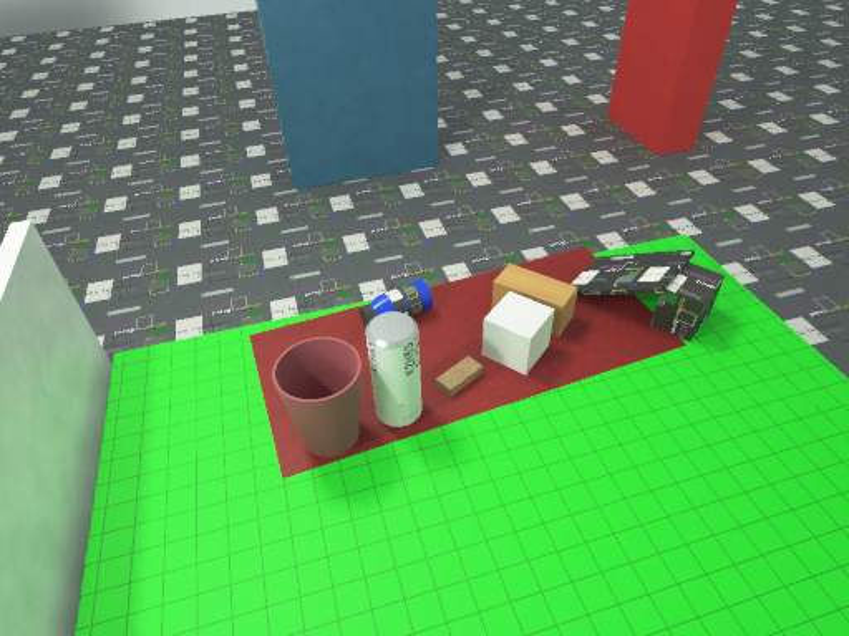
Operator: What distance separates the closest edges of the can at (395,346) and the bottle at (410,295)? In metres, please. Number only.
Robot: 0.104
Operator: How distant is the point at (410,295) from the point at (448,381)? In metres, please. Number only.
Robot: 0.140
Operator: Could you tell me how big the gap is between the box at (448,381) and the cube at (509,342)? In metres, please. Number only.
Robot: 0.022
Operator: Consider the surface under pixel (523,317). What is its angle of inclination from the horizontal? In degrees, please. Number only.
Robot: 0
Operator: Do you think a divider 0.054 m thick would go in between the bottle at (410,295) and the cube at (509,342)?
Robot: yes
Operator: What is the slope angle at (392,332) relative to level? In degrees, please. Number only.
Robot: 0
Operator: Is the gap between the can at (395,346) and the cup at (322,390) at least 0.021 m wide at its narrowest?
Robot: no
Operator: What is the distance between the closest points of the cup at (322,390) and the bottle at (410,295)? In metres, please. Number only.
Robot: 0.124
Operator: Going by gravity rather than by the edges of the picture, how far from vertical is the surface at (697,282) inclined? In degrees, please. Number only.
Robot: 90
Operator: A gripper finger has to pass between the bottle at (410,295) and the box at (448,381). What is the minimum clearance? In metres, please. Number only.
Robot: 0.101
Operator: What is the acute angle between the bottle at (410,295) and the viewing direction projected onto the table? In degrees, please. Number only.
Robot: 61
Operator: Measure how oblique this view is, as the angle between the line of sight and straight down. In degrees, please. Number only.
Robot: 48
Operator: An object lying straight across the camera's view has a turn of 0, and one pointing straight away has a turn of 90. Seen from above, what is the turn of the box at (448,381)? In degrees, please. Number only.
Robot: 42
